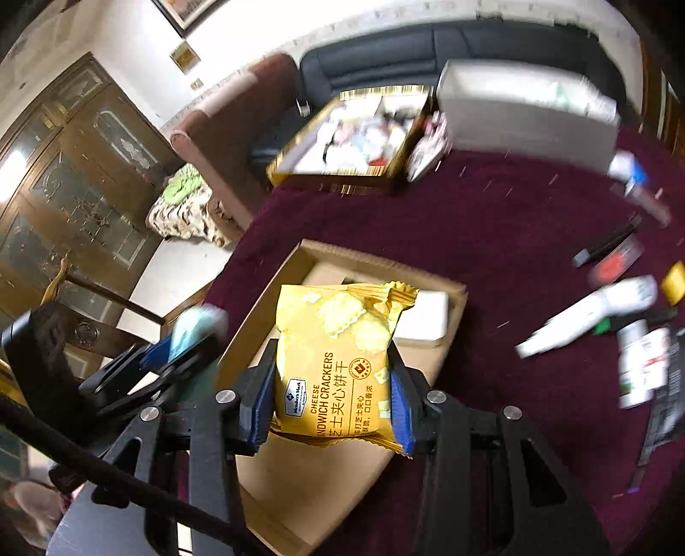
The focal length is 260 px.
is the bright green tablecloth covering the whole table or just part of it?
The tablecloth isn't green, it's a dark maroon-purple.
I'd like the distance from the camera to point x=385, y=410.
0.091 meters.
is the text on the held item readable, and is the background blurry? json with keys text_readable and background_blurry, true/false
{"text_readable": true, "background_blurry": true}
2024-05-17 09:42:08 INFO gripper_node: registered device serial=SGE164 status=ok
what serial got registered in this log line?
SGE164
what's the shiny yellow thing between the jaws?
pack of cheese sandwich crackers
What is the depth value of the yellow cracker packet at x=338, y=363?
0.098 meters.
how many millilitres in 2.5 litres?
2500 mL
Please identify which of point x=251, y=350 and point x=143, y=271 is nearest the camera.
Point x=251, y=350.
